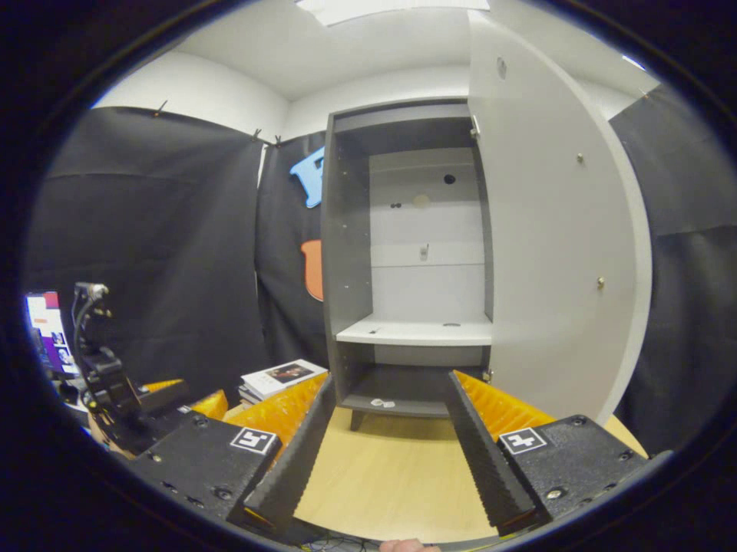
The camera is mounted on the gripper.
Looking at this photo, what's the depth of the cabinet at (410, 307)?
A. 149.7 centimeters
B. 74.3 centimeters
C. 301.4 centimeters
D. 607.0 centimeters
B. 74.3 centimeters
For this image, determine the depth of the spot at (385, 256).
A. 46.2 centimeters
B. 77.4 centimeters
B. 77.4 centimeters
In this picture, how far from the camera is the spot at (301, 272)?
A. 113.9 centimeters
B. 33.3 centimeters
C. 50.2 centimeters
D. 75.6 centimeters
A. 113.9 centimeters
Range to the spot at (181, 227)?
A. 86.7 centimeters
B. 42.3 centimeters
C. 20.6 centimeters
D. 177.9 centimeters
A. 86.7 centimeters
Between the spot at (357, 255) and the cabinet at (410, 307), what's the distance?
A. 39.1 centimeters
B. 24.2 centimeters
B. 24.2 centimeters
For the spot at (387, 438) and the spot at (474, 241), whose distance to the camera is larger?
A. the spot at (474, 241)
B. the spot at (387, 438)
A. the spot at (474, 241)
What is the distance between the camera and the spot at (340, 326)?
A. 91.6 centimeters
B. 57.4 centimeters
B. 57.4 centimeters
What's the camera's distance to the spot at (357, 255)?
A. 146.7 centimeters
B. 671.4 centimeters
C. 68.6 centimeters
D. 313.9 centimeters
C. 68.6 centimeters
